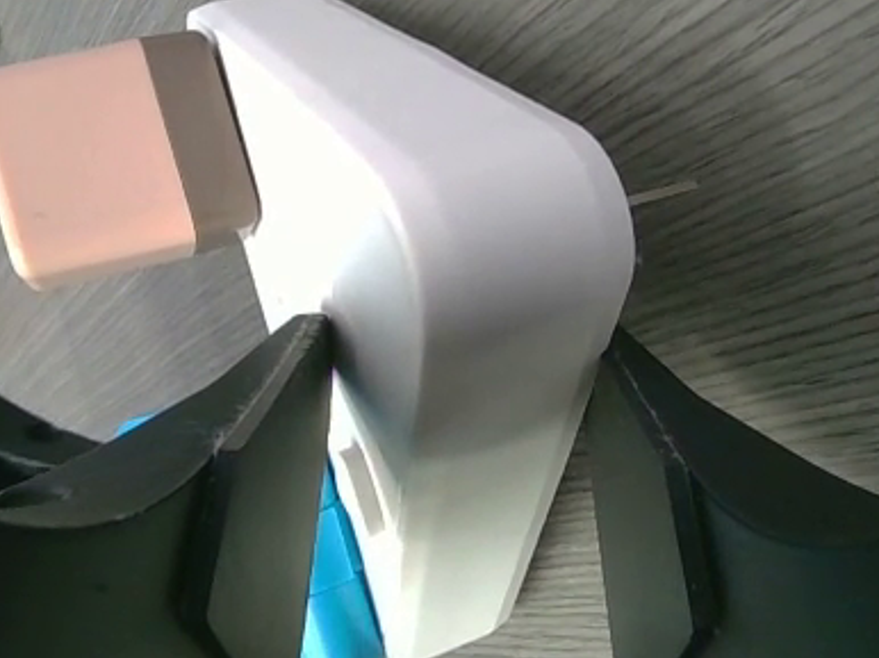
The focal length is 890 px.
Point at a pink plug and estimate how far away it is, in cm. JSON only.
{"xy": [110, 160], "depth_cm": 16.1}
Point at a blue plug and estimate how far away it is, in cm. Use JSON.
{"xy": [326, 615], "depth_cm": 16.7}
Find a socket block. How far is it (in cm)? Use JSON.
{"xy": [429, 240], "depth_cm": 10.7}
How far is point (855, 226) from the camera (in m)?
0.13
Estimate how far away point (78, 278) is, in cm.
16.6
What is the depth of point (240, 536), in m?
0.09
